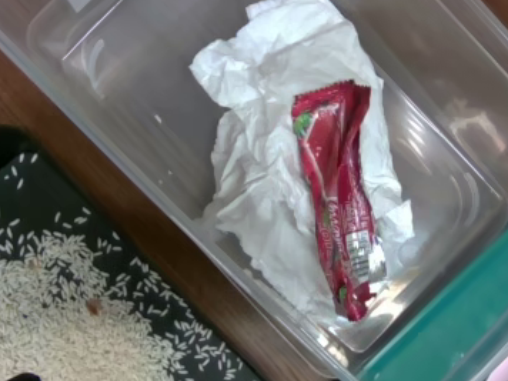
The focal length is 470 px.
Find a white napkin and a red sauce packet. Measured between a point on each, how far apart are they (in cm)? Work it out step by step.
White napkin: pixel (293, 52), depth ≈ 29.1 cm
Red sauce packet: pixel (328, 109), depth ≈ 27.1 cm
Difference in the image plane ≈ 4.6 cm
Depth difference = 29.1 - 27.1 = 2.0 cm
Total distance = √(difference in the image plane² + depth difference²) = √(4.6² + 2.0²) = 5.0 cm
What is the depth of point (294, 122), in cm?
27.5
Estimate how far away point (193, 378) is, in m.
0.320
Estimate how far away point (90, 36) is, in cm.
31.4
